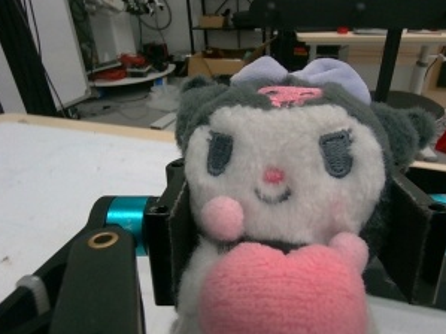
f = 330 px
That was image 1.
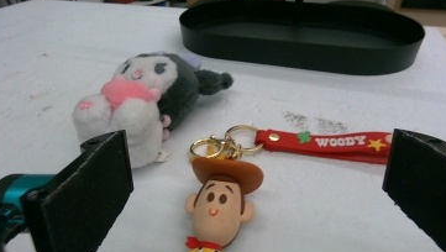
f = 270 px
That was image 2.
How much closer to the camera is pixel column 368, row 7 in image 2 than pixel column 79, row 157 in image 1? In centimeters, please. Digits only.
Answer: 10
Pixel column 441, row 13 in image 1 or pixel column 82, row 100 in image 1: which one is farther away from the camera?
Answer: pixel column 82, row 100 in image 1
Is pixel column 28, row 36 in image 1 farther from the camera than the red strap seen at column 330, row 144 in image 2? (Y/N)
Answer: Y
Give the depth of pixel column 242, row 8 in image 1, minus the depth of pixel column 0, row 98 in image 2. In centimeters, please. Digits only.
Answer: 266
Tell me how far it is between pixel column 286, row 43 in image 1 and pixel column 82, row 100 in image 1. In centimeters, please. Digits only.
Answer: 157
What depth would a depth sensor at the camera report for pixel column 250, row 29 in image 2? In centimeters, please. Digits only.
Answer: 40
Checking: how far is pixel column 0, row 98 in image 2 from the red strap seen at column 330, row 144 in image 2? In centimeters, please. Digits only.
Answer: 31
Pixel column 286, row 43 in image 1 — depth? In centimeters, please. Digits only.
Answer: 248
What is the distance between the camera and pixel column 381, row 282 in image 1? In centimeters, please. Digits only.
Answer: 22
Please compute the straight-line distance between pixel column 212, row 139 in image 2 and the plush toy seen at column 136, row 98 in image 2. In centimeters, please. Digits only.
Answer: 6
